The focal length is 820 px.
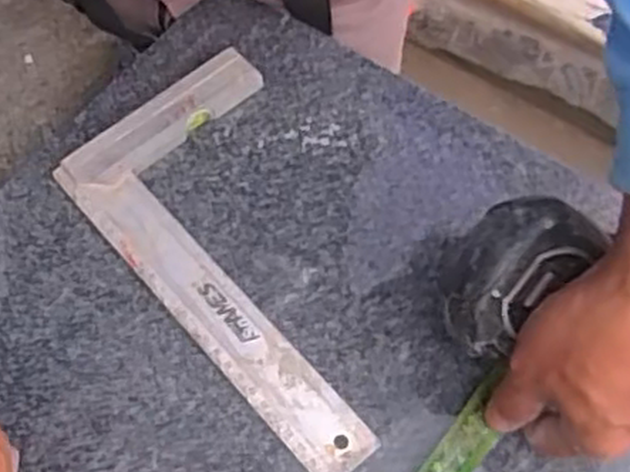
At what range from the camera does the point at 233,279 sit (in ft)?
1.57

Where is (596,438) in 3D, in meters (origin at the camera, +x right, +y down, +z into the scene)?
(0.124, 0.092, 0.385)

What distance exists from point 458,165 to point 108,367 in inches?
9.65

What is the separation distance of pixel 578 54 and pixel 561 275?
3.402 ft

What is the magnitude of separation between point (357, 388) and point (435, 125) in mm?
183

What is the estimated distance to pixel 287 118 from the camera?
0.54 meters

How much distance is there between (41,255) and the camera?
0.48 m

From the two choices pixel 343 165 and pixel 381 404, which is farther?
pixel 343 165

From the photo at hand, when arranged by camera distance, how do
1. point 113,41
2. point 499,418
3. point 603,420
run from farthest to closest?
point 113,41 → point 499,418 → point 603,420

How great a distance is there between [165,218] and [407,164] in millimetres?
154

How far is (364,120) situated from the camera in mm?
539

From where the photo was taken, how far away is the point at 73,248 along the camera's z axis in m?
0.49

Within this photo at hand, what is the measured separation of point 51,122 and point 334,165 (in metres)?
0.21

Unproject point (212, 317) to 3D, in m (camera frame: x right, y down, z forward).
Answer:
(-0.060, 0.047, 0.462)

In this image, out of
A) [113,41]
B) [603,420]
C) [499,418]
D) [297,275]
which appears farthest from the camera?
[113,41]

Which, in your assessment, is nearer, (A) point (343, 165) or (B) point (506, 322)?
(B) point (506, 322)

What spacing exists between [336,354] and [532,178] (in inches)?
6.59

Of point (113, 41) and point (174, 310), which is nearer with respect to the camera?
point (174, 310)

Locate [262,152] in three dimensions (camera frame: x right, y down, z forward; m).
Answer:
(-0.036, -0.052, 0.523)

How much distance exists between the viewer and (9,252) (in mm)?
483

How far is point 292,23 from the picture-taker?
57.1 centimetres

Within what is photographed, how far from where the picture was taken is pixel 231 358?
0.45 m

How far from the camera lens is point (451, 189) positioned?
516mm
